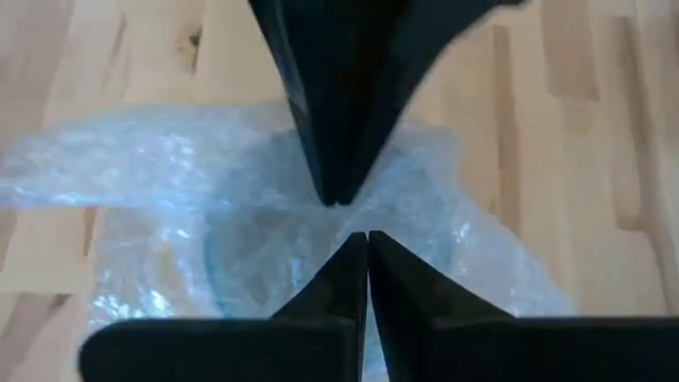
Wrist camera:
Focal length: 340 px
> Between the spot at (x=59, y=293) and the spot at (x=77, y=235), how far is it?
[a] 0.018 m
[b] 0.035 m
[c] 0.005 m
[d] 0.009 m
[b]
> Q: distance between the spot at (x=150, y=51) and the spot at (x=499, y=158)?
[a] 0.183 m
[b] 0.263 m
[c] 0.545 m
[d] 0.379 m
[b]
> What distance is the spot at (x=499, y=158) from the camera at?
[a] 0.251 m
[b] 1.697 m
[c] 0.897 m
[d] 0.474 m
[a]
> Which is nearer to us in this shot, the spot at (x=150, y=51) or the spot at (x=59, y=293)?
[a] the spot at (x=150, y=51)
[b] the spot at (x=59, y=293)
[b]
